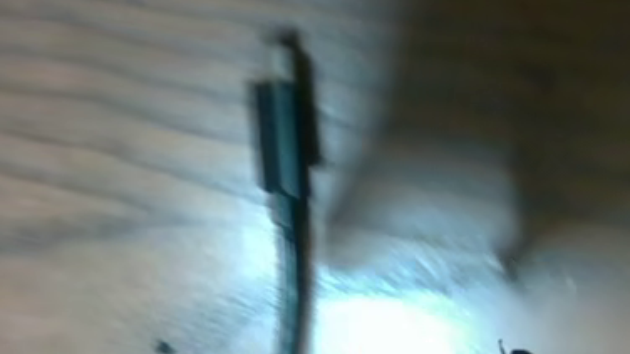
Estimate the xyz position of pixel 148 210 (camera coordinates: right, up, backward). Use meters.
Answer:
(-0.039, -0.008, -0.131)

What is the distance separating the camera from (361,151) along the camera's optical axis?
0.114 meters

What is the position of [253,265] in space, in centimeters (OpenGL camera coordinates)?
(-1.4, -2.1, -12.8)

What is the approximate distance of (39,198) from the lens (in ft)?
0.452

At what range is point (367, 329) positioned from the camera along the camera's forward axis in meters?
0.126

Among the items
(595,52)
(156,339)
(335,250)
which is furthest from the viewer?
(156,339)

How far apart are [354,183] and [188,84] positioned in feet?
0.134

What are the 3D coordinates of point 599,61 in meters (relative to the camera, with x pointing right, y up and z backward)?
(0.052, 0.021, -0.097)

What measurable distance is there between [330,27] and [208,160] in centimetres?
4.0

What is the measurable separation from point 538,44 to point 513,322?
59mm

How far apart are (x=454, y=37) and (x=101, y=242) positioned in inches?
3.77

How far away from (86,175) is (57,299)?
0.038 m

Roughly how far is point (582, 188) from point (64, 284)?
0.127 m

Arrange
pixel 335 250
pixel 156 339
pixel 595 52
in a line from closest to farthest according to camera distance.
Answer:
1. pixel 595 52
2. pixel 335 250
3. pixel 156 339

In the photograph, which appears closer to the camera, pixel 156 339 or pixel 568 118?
pixel 568 118

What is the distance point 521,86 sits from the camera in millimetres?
102

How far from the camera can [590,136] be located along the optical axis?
101 mm

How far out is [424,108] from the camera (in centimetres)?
10.8

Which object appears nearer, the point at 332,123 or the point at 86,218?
the point at 332,123

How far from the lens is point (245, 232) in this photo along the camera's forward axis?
0.414ft

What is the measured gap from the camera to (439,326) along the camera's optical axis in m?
0.121

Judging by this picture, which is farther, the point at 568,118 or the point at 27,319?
the point at 27,319

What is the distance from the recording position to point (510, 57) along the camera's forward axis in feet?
0.331
